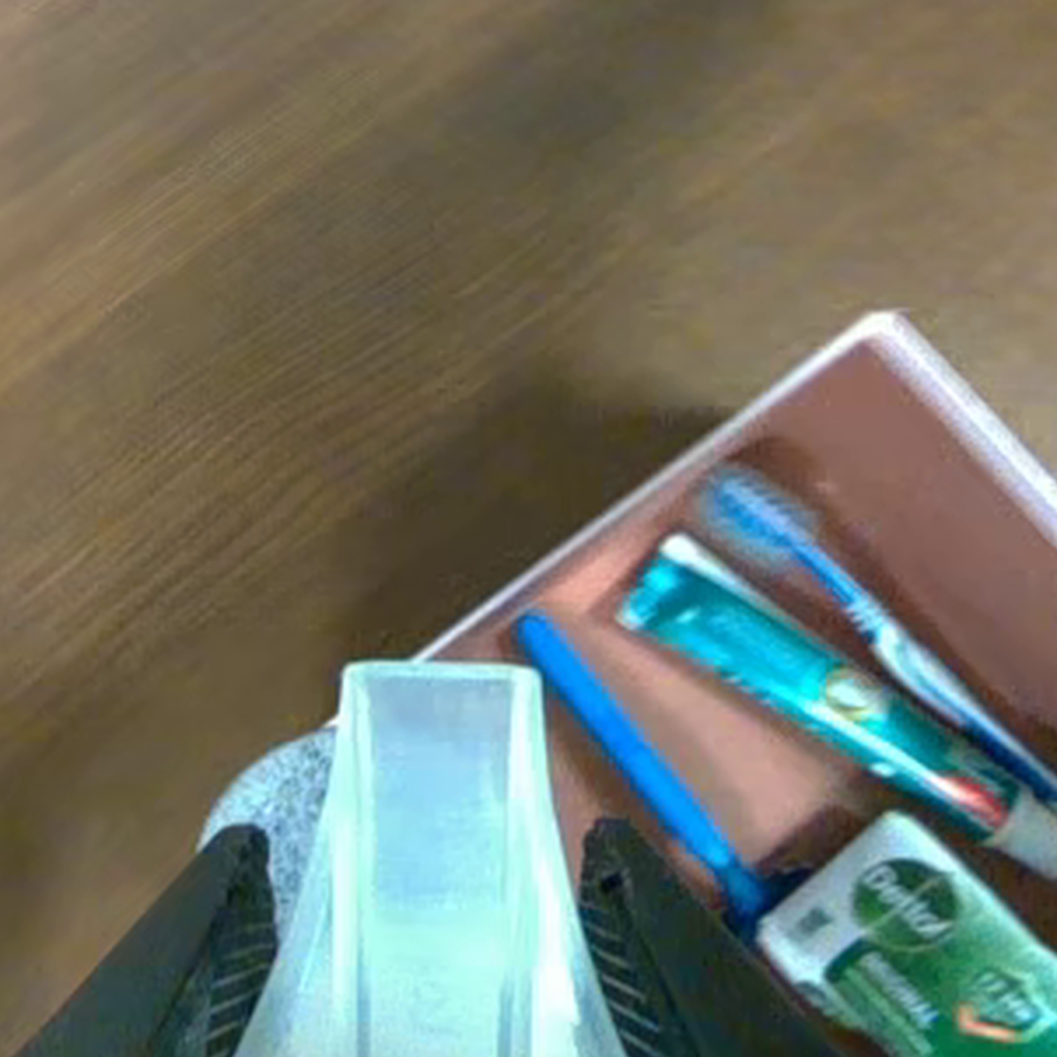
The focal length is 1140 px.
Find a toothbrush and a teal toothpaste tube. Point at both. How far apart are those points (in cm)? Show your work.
Toothbrush: pixel (750, 897), depth ≈ 33.2 cm
Teal toothpaste tube: pixel (694, 610), depth ≈ 35.6 cm
Offset across the image ≈ 8.2 cm
Depth offset = 35.6 − 33.2 = 2.4 cm
Distance = √(offset across the image² + depth offset²) = √(8.2² + 2.4²) = 8.5 cm
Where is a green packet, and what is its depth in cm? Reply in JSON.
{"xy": [897, 943], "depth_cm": 30.1}
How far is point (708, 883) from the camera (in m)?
0.341
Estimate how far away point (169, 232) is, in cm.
40.7
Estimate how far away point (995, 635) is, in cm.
34.7
